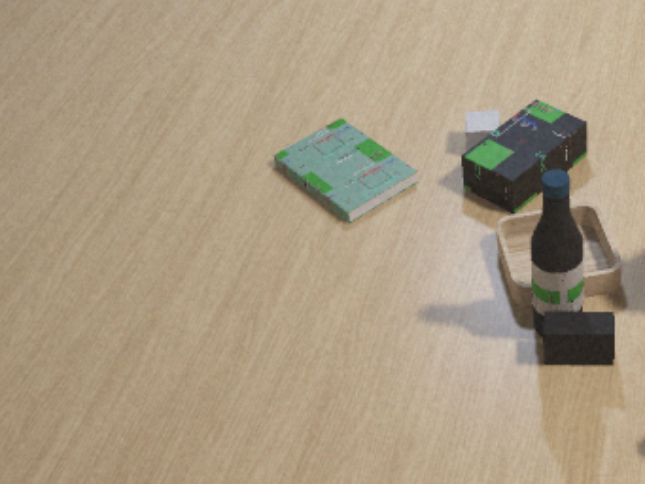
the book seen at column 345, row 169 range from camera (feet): 5.4
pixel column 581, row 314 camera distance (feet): 4.4
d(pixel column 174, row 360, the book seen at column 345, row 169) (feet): 1.3
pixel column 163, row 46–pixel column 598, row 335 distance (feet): 3.3
